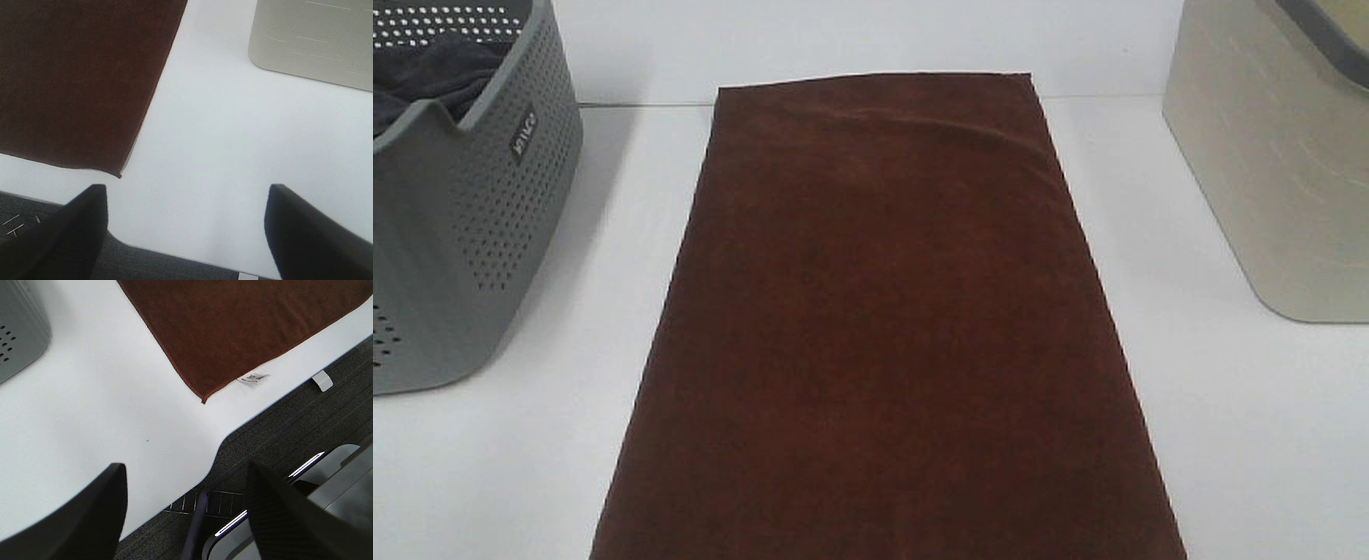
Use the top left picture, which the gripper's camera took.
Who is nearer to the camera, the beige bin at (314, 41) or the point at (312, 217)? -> The point at (312, 217).
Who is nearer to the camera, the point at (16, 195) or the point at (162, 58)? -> The point at (16, 195).
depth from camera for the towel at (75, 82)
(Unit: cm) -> 40.9 cm.
